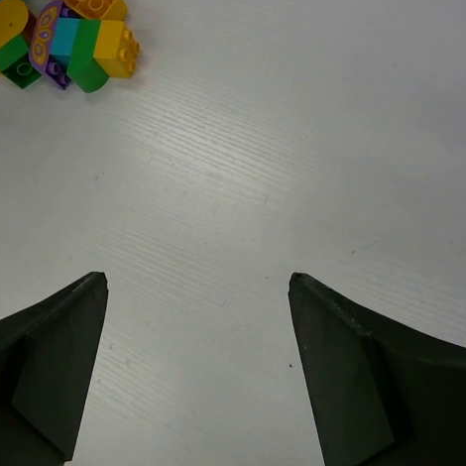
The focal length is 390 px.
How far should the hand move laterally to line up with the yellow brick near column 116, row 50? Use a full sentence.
With respect to the gripper tips, the lateral displacement of the yellow brick near column 116, row 50 is 6.2 centimeters to the left.
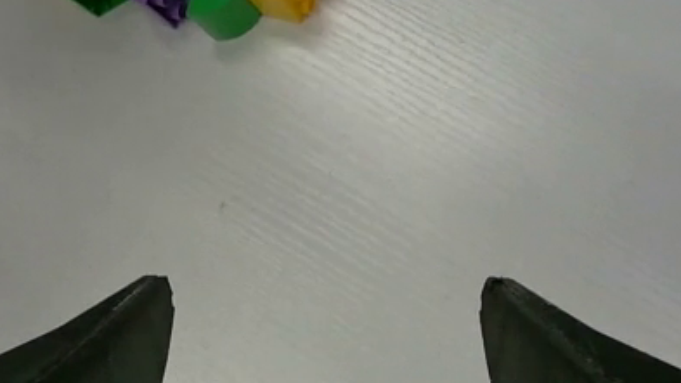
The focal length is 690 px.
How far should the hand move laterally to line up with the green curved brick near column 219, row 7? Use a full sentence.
With respect to the gripper tips, the lateral displacement of the green curved brick near column 219, row 7 is 4.3 centimeters to the left.
